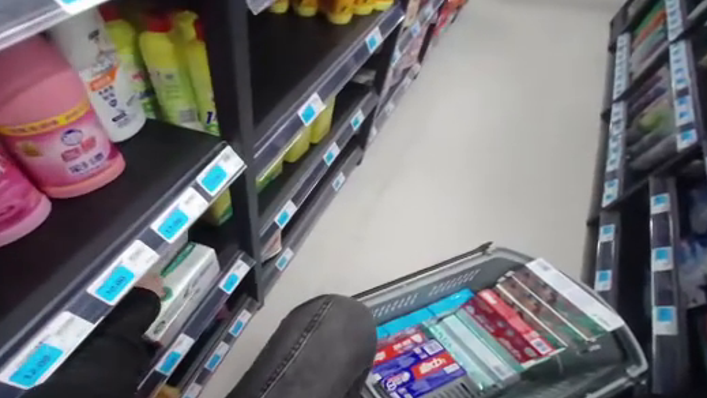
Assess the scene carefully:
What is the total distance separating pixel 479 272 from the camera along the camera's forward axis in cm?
99.2

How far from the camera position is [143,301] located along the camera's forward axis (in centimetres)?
46.8

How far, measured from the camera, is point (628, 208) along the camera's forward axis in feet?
4.703

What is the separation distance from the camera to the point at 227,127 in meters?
0.494

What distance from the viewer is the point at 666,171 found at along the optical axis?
132.0 cm

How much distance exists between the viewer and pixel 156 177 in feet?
1.616

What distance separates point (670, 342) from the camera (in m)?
0.945

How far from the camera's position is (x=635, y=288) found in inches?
46.83

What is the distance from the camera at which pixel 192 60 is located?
45.9cm
